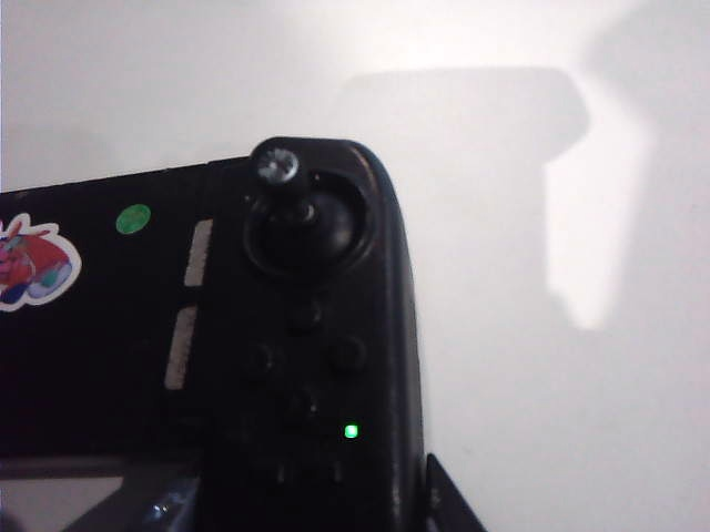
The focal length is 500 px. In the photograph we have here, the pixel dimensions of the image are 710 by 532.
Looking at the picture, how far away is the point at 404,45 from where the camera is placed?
0.613 feet

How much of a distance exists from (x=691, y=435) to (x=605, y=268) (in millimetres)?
44

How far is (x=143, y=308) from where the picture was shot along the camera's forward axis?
11.9cm

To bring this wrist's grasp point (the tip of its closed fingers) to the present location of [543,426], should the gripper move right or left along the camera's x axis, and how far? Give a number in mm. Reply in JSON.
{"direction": "right", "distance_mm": 52}

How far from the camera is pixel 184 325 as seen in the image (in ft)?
0.37

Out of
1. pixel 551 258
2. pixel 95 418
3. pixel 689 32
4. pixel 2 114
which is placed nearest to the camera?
pixel 95 418

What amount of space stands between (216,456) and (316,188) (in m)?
0.06

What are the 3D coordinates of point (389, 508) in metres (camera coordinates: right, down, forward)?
(0.005, 0.039, 0.081)

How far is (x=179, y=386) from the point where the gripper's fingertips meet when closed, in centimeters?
3.2

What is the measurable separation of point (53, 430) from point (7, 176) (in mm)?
137

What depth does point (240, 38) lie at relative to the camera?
208 millimetres

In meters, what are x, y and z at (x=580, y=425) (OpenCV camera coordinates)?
(0.051, 0.038, 0.119)

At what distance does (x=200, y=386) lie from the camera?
0.10 m

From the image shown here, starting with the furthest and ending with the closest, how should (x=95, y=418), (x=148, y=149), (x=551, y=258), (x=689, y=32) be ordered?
(x=148, y=149) → (x=689, y=32) → (x=551, y=258) → (x=95, y=418)

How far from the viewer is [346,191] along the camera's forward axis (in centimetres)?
10.7

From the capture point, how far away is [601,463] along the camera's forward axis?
11.4cm

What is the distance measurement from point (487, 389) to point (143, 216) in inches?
3.95

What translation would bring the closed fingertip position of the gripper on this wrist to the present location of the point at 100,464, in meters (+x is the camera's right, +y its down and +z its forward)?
(-0.046, 0.005, 0.010)

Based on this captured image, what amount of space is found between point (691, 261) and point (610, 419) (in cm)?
4.7

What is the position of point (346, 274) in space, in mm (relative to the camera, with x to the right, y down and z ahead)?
(-3, 2, 99)

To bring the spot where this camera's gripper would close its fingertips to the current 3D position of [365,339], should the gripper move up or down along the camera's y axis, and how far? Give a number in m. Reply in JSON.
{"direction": "up", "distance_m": 0.023}

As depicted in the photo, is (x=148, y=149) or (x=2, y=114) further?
(x=2, y=114)

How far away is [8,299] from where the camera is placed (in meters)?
0.13

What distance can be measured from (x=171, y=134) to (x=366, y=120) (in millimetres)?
75

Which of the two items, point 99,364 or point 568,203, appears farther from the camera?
point 568,203

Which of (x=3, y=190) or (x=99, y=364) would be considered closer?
(x=99, y=364)

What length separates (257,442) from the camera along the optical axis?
0.290 ft
